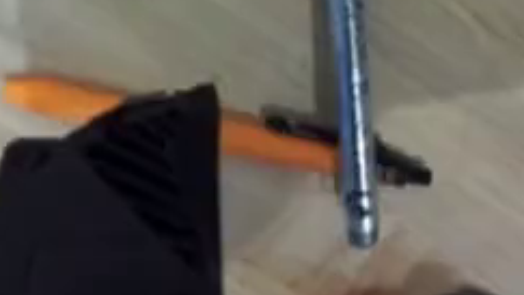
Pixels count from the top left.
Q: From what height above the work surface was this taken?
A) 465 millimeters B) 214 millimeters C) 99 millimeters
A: B)
